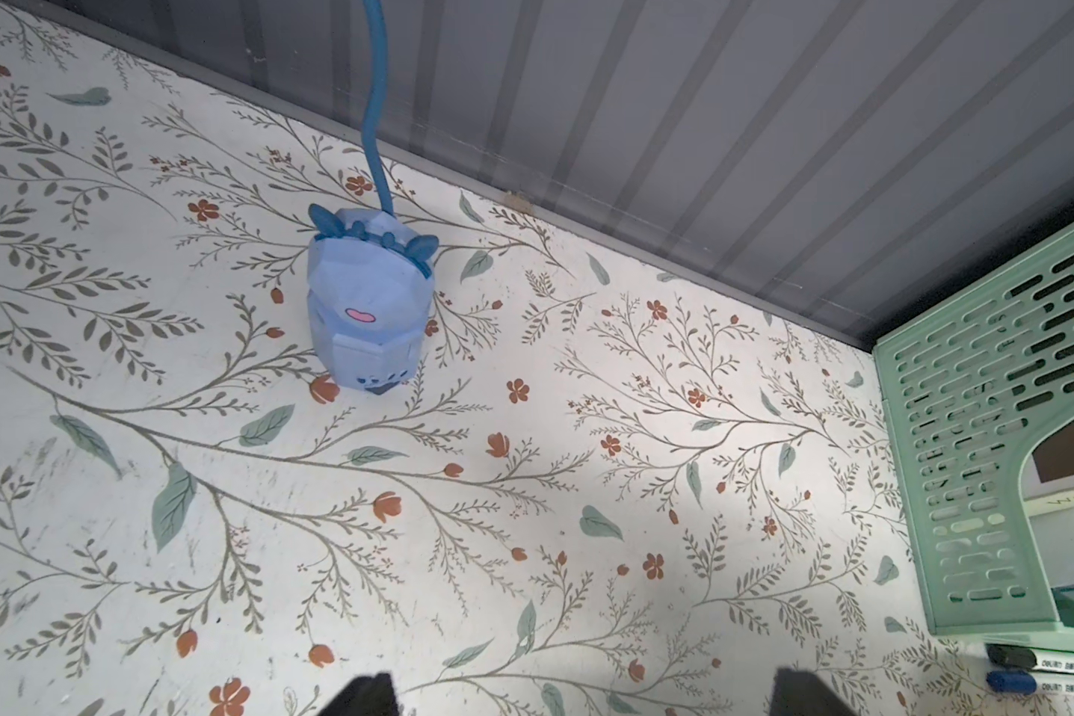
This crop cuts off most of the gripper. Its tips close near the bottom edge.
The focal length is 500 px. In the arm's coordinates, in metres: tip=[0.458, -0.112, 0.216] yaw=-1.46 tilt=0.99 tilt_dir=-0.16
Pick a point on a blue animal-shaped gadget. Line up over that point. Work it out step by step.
Blue animal-shaped gadget: at (371, 272)
Spot straight below the gripper: (432, 690)
Error right in the image ≈ -0.059 m
Error up in the image ≈ 0.154 m
Image right, in the arm's axes = (cos(yaw), sin(yaw)) = (cos(-1.46), sin(-1.46)) = (0.111, -0.994)
Image up, in the arm's axes = (-sin(yaw), cos(yaw)) = (0.994, 0.111)
Move = error right * image right + error up * image up = -0.059 * (0.111, -0.994) + 0.154 * (0.994, 0.111) = (0.147, 0.076) m
Goal = tip + move = (0.458, -0.112) + (0.147, 0.076) = (0.605, -0.036) m
Distance to move = sqrt(0.147^2 + 0.076^2) = 0.165 m
Lined up already (within 0.02 m)? 0.165 >= 0.02, so no
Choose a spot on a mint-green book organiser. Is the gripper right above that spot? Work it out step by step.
Mint-green book organiser: at (1048, 334)
Spot straight below the gripper: (432, 690)
Error right in the image ≈ 0.386 m
Error up in the image ≈ 0.212 m
Image right, in the arm's axes = (cos(yaw), sin(yaw)) = (cos(-1.46), sin(-1.46)) = (0.111, -0.994)
Image up, in the arm's axes = (-sin(yaw), cos(yaw)) = (0.994, 0.111)
Move = error right * image right + error up * image up = 0.386 * (0.111, -0.994) + 0.212 * (0.994, 0.111) = (0.254, -0.360) m
Goal = tip + move = (0.458, -0.112) + (0.254, -0.360) = (0.712, -0.472) m
Distance to move = sqrt(0.254^2 + (-0.360)^2) = 0.441 m
Lined up (within 0.02 m)? 0.441 >= 0.02, so no
